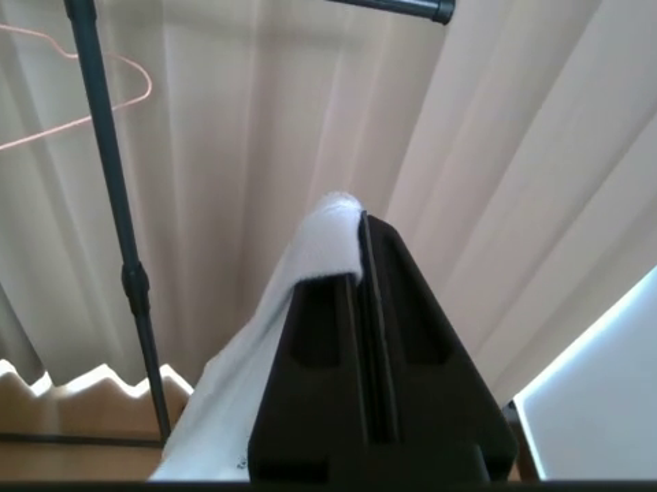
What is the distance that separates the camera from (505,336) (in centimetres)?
119.7

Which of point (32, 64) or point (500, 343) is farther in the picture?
point (500, 343)

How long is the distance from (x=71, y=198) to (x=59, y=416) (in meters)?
0.775

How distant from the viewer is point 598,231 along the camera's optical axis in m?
0.909

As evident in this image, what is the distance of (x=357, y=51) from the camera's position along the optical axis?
643mm

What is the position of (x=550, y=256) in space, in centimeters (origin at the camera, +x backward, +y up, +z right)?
(-96.4, -2.2, 48.0)

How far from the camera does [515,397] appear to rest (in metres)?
1.452

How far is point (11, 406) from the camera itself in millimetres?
1240

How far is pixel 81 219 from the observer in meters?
0.855

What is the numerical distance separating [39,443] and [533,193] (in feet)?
4.514

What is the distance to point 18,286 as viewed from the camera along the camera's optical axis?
0.977m

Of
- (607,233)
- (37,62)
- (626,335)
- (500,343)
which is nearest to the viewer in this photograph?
(37,62)

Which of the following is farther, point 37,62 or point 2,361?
point 2,361

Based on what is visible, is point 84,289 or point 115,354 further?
point 115,354

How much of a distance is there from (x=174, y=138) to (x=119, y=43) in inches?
6.12

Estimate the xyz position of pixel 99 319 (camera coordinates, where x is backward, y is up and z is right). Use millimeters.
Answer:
(-1106, -184, -578)

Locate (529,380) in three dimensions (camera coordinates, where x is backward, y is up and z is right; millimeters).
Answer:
(-1362, -412, 613)

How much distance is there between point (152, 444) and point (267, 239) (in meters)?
0.738

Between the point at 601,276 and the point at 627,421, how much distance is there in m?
0.345

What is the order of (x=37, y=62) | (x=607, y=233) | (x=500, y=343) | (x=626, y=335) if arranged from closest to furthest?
(x=37, y=62)
(x=607, y=233)
(x=626, y=335)
(x=500, y=343)

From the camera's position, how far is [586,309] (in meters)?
1.106

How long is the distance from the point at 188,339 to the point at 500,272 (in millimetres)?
779

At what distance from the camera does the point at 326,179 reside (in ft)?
2.672
